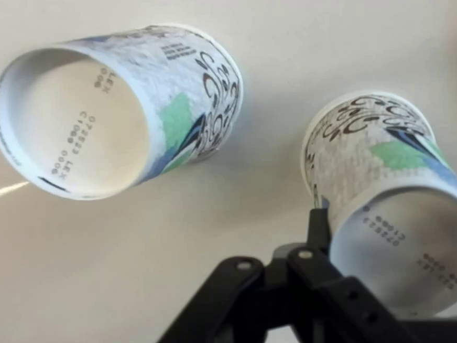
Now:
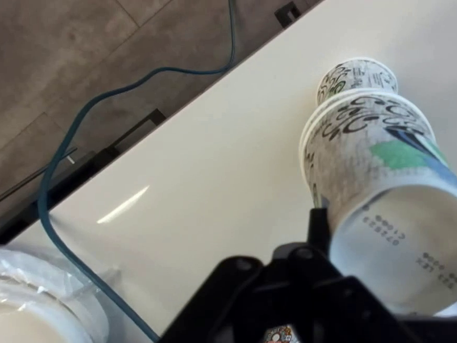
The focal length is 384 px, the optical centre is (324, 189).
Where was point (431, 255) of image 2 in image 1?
moved
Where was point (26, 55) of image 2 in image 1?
out of view
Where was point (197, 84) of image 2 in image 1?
hidden
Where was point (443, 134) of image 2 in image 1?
[303, 189]
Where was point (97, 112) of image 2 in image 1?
out of view
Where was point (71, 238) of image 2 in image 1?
out of view
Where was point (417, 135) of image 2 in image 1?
moved
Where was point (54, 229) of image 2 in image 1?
out of view
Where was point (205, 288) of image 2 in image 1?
on the gripper
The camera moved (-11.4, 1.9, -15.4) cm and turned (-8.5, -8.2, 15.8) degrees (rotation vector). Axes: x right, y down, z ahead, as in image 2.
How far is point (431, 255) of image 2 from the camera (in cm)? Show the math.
Match in image 1: it moved, so can't triangulate
Depth ≈ 15.1 cm
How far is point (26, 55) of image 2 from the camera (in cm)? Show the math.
Match in image 1: out of view, so can't triangulate
Depth ≈ 122.9 cm
